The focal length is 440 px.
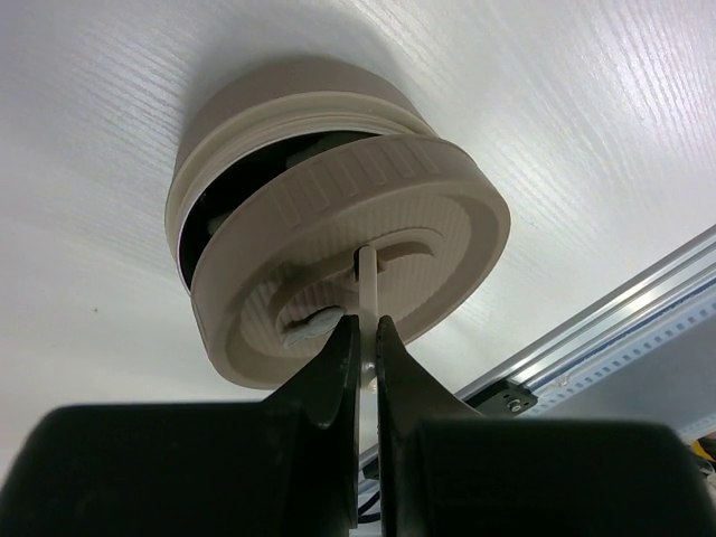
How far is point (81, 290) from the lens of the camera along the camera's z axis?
22.0cm

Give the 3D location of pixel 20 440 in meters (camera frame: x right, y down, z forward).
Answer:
(-0.239, 0.119, 0.301)

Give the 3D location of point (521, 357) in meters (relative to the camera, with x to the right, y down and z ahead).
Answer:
(0.140, 0.078, 0.385)

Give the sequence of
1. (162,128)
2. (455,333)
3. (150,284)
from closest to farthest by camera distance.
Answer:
(162,128)
(150,284)
(455,333)

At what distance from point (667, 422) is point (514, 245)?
0.547 m

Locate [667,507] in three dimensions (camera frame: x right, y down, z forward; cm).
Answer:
(2.0, 1.6, 2.9)

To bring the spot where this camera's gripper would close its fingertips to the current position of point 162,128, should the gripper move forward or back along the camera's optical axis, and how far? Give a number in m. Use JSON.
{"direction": "forward", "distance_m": 0.022}

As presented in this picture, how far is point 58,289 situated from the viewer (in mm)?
216

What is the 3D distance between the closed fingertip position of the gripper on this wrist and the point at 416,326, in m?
0.051

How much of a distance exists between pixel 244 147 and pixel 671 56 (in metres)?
0.202

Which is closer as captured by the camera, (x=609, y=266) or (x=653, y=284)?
(x=609, y=266)

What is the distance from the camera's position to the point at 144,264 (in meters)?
0.217

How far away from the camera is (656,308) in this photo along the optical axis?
37.3cm

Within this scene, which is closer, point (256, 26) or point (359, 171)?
point (359, 171)

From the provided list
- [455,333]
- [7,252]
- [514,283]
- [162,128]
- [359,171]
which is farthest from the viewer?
[455,333]

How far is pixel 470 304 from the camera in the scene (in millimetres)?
309

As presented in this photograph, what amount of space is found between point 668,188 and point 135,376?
0.357 m

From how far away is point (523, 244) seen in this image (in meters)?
0.275

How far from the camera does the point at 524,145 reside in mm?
218

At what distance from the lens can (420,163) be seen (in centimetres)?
12.1

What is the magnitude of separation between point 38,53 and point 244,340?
0.118m

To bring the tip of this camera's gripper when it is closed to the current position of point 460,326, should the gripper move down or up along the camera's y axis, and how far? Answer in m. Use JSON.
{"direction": "down", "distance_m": 0.023}

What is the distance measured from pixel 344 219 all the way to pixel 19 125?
0.135m

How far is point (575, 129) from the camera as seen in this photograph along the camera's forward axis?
218 mm

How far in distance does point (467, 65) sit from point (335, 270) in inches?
4.38

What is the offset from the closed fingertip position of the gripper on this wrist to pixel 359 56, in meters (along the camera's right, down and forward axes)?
(-0.003, -0.102, 0.020)

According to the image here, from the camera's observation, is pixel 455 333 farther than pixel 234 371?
Yes
